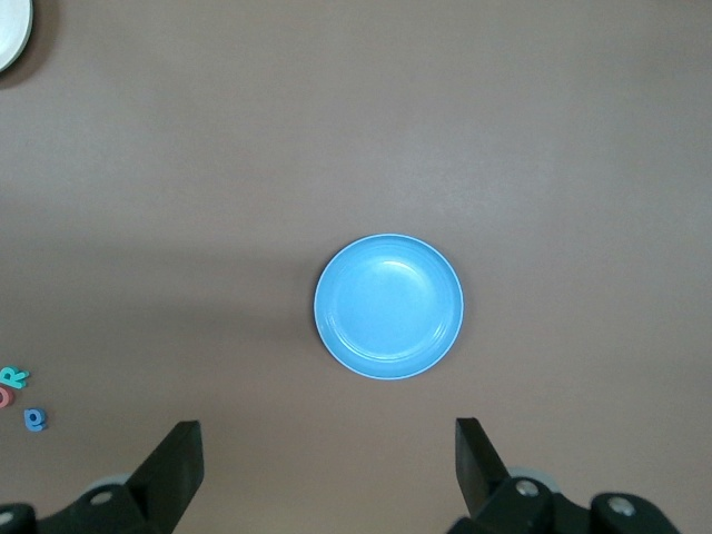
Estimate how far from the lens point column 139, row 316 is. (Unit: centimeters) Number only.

59.8

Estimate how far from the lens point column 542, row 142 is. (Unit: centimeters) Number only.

56.4

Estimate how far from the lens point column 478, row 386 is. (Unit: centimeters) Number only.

60.5

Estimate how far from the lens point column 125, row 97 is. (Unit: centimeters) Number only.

56.4

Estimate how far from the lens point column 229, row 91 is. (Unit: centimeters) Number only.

56.2

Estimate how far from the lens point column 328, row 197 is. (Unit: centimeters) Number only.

57.6

